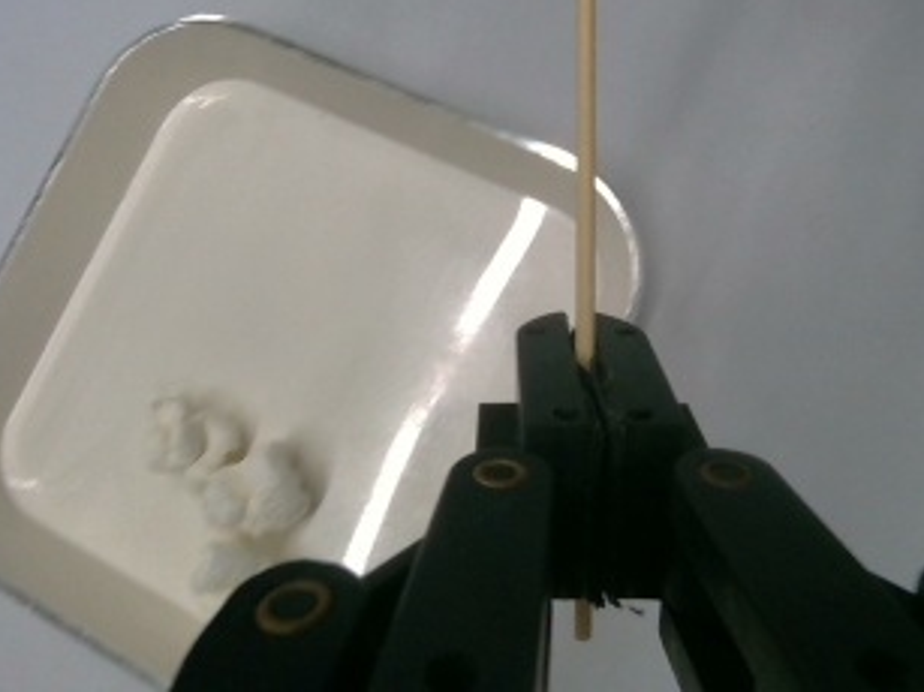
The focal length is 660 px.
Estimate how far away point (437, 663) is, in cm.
4.8
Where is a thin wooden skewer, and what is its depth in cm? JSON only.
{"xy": [585, 341], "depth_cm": 9.8}
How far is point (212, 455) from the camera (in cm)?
16.1
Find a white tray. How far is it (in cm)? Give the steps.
Position in the image: (290, 254)
Endpoints: (90, 637), (391, 92)
Apparent size = √((391 - 90)² + (637 - 92)²) = 623 px
Physical size ≈ 15.0 cm
Depth = focal length × physical size / apparent size = 660 × 15.0 / 623 = 15.9 cm
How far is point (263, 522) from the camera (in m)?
0.156
